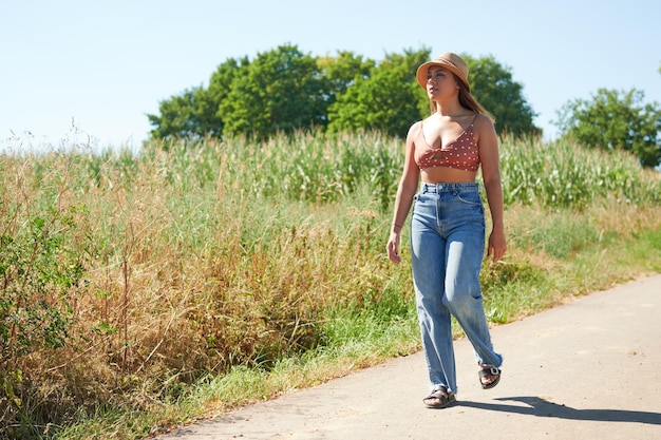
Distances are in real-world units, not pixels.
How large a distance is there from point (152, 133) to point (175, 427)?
64113mm

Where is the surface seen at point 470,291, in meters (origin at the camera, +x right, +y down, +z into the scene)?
(0.89, 0.46, 4.87)

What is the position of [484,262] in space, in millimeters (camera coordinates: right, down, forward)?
(2156, 593, 10781)

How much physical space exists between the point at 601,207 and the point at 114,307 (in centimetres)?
1578

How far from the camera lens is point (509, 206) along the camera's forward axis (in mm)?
18422

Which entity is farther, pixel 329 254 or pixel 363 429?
pixel 329 254

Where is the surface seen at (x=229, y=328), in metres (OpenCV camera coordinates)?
(-0.86, 0.93, 6.56)

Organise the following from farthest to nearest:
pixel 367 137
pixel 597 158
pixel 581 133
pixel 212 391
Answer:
pixel 581 133 → pixel 597 158 → pixel 367 137 → pixel 212 391

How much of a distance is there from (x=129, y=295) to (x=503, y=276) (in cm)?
629

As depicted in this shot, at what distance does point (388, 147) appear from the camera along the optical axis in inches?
730

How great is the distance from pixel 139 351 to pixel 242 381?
81 cm

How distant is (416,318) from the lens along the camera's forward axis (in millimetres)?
8242

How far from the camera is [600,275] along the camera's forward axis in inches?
470

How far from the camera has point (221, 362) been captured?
6.45m

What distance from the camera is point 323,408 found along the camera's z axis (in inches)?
209

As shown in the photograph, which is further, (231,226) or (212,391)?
(231,226)

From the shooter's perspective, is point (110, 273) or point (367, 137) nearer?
point (110, 273)

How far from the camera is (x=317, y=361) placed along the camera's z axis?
667 cm

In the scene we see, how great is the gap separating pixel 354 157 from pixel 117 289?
1167 cm

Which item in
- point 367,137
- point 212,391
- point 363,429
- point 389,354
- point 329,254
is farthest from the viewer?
point 367,137

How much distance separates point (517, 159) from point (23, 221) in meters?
16.4

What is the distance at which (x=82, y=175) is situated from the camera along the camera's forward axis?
9.62 m

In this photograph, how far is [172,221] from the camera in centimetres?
782
